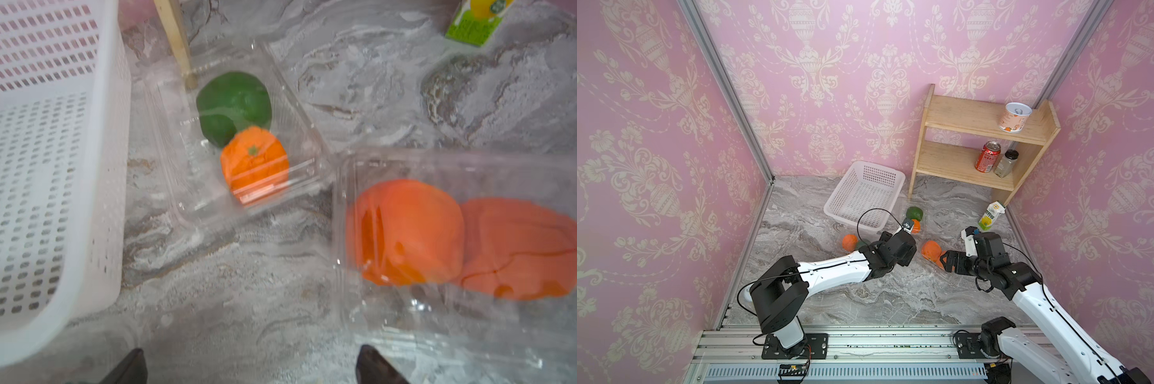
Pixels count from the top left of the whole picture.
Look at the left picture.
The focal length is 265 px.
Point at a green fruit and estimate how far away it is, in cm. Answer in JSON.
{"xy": [233, 100], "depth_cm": 24.0}
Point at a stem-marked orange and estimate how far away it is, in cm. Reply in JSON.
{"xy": [255, 164], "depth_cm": 22.2}
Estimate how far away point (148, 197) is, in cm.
27.6
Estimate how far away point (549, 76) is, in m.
0.287
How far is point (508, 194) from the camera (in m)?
0.239
